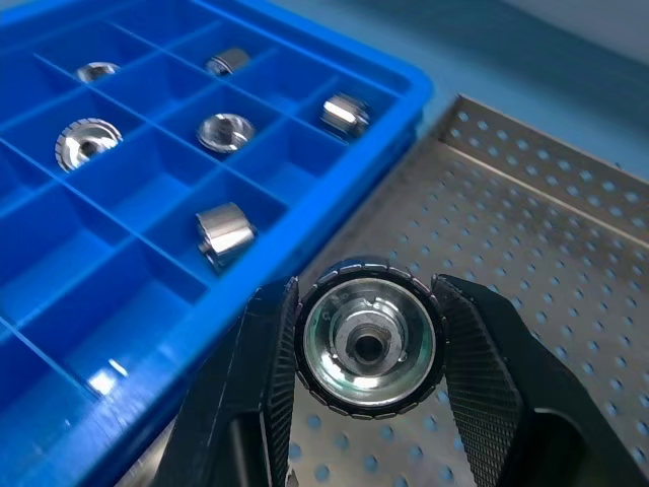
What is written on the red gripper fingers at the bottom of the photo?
The gripper fingers are black, not red, and no writing can be seen on them.

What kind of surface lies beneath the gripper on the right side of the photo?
Perforated metal

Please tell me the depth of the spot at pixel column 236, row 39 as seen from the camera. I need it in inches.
Approx. 11 inches.

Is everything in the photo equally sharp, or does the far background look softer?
The far background looks softer and blurrier than the part held by the gripper.

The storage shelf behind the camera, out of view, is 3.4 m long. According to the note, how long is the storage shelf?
3.4 m

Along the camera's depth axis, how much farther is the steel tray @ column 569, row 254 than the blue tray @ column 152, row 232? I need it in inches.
Approx. 3 inches.

